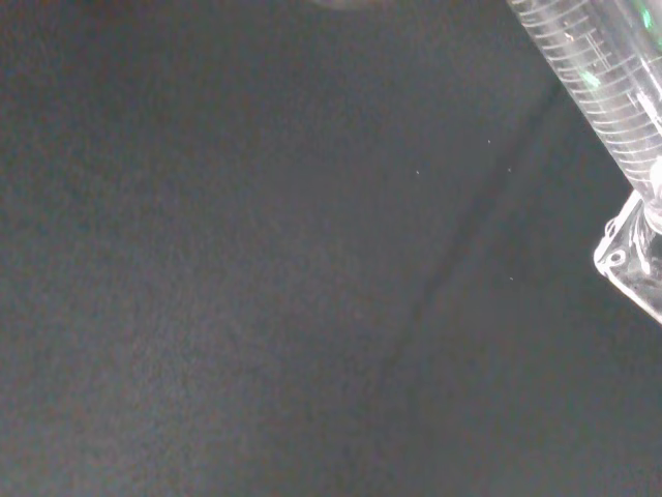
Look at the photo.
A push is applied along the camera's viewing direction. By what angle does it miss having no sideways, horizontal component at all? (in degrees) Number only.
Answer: 23
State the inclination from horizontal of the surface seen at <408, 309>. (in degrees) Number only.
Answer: 0
